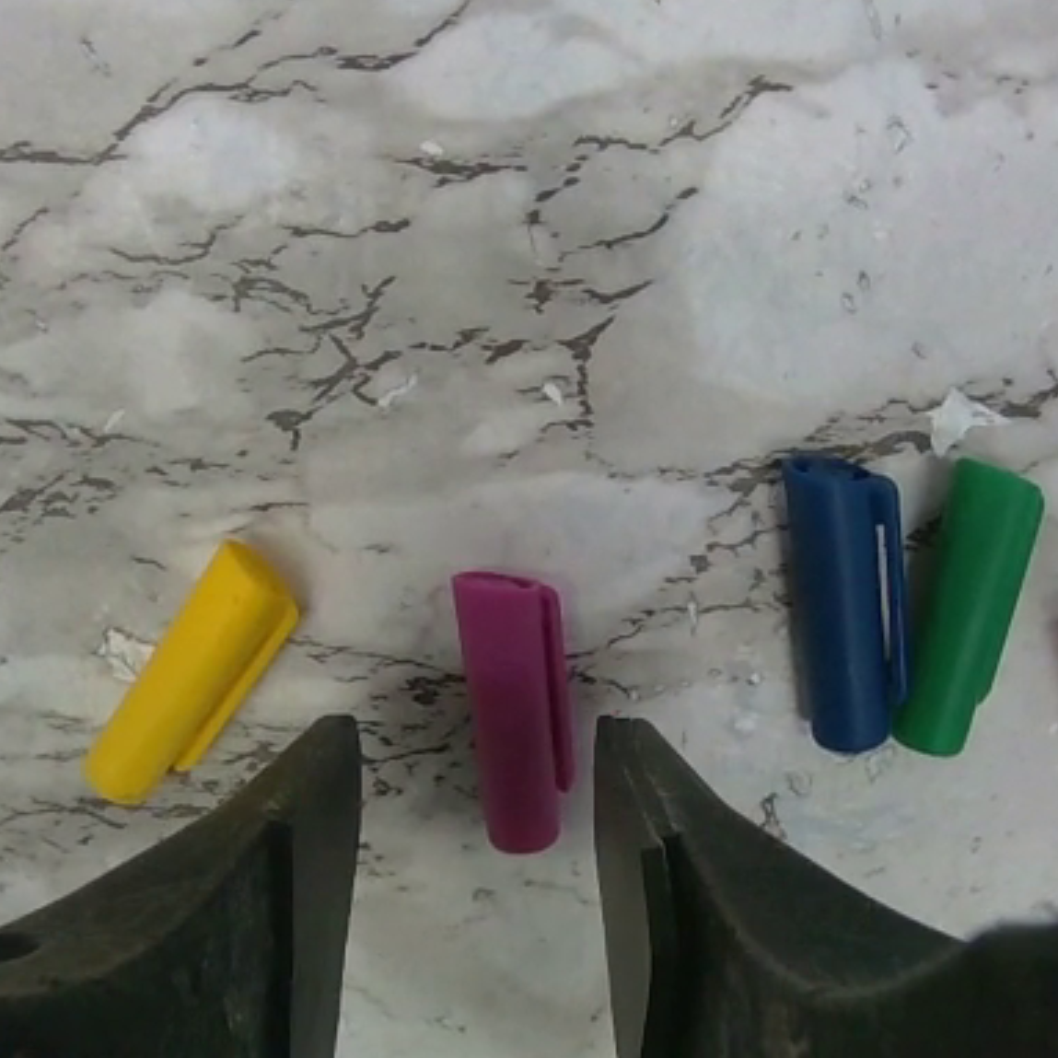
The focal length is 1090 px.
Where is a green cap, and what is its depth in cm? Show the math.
Pixel: (968, 606)
Endpoints: (930, 752), (1003, 471)
Apparent size = √((1003 − 930)² + (752 − 471)²) = 290 px
Real size ≈ 4.0 cm
Depth = focal length × real size / apparent size = 1090 × 4.0 / 290 = 15.0 cm
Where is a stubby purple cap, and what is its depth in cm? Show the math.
Pixel: (517, 705)
Endpoints: (475, 715), (570, 702)
Apparent size = √((570 − 475)² + (715 − 702)²) = 96 px
Real size ≈ 1.4 cm
Depth = focal length × real size / apparent size = 1090 × 1.4 / 96 = 15.9 cm
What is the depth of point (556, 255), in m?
0.14
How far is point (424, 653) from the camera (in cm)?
16.0
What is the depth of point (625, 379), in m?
0.15
